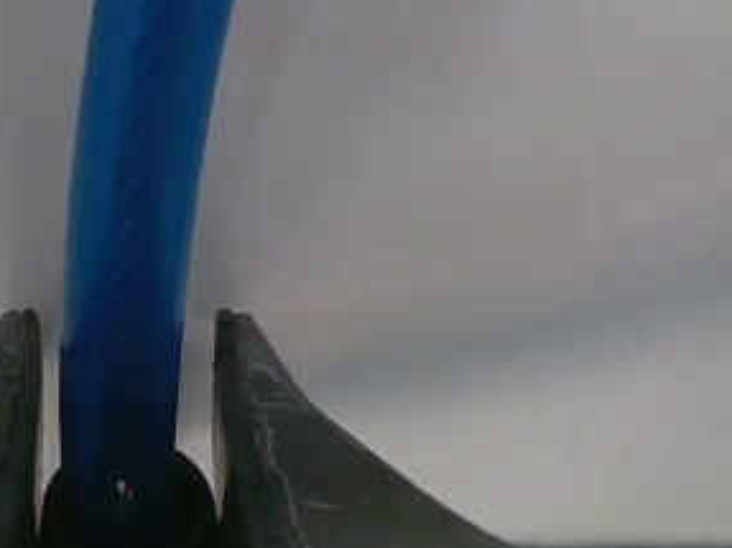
Of the spot at pixel 16,495 and the spot at pixel 689,34, which sits deeper in the scene?
spot at pixel 689,34

is the spot at pixel 284,228 nearer to camera compared to the spot at pixel 21,353
no

Is the spot at pixel 340,518 more in the foreground than the spot at pixel 169,240?
yes

Guess how far the spot at pixel 406,465 is from the lens. (Unit: inches) Just the number.
6.9

Roughly how far is the spot at pixel 689,34 from the spot at pixel 16,495 in the actual scene? (Unit: inches) Just the number.
4.5

Distance from the spot at pixel 406,465 to the spot at pixel 284,228? (Unit: inches) Just the number.
1.8

